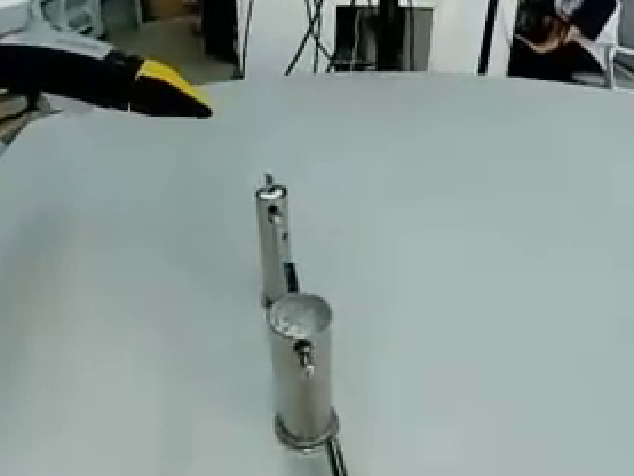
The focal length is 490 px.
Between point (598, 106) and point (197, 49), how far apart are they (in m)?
3.706

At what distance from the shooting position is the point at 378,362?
0.209 m

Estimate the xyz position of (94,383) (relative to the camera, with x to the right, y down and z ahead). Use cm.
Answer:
(-10.3, 6.3, 20.0)

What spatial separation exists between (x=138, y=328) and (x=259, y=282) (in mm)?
68

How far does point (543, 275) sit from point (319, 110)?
0.885 feet

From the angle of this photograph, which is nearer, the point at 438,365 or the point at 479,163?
the point at 438,365

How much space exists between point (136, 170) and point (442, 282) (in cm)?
25.1

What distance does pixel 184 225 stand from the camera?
0.983 feet

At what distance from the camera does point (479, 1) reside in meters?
1.796

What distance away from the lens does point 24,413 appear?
18.4 cm

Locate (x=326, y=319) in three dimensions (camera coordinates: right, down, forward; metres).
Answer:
(0.003, 0.024, 0.142)

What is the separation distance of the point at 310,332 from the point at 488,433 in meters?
0.097

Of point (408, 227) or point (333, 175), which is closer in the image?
point (408, 227)

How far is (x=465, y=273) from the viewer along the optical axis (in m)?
0.259

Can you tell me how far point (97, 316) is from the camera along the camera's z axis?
9.22 inches

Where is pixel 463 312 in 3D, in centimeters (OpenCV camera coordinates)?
(7.4, 3.6, 23.4)

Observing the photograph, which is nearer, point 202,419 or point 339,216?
point 202,419

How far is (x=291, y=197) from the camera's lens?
12.66 inches

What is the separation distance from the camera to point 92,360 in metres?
0.211

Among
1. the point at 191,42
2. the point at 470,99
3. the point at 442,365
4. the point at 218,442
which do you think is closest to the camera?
the point at 218,442

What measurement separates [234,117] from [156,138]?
75 mm

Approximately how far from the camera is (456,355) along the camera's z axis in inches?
8.33

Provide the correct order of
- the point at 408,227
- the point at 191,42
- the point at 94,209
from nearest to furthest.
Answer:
the point at 408,227 → the point at 94,209 → the point at 191,42
